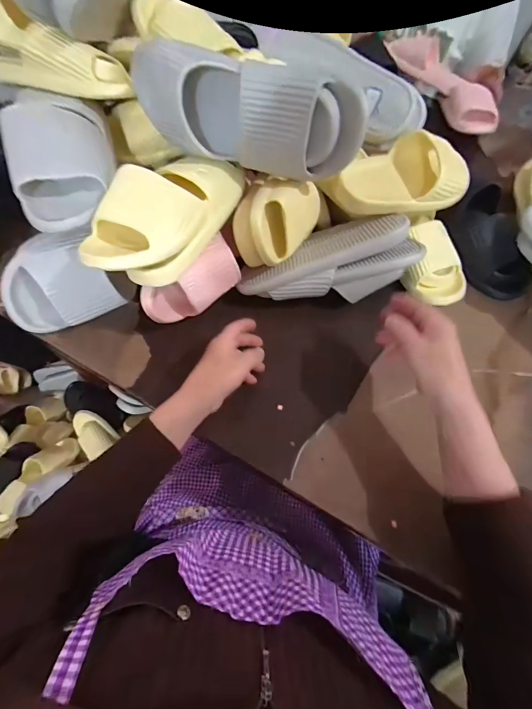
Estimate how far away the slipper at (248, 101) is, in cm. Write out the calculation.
Edge pixels: (133, 88), (366, 130)
Actual span across the line of sight ≈ 28.5 cm
Span in pixels = √((366 − 133)² + (130 − 88)²) = 237 px
Focal length ≈ 320 px
Distance = focal length × actual span ÷ span in pixels = 320 × 28.5 ÷ 237 = 38.5 cm
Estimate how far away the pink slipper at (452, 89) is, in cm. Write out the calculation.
Edge pixels: (404, 36), (489, 134)
Actual span across the line of sight ≈ 29.2 cm
Span in pixels = √((489 − 404)² + (134 − 36)²) = 130 px
Distance = focal length × actual span ÷ span in pixels = 320 × 29.2 ÷ 130 = 71.9 cm
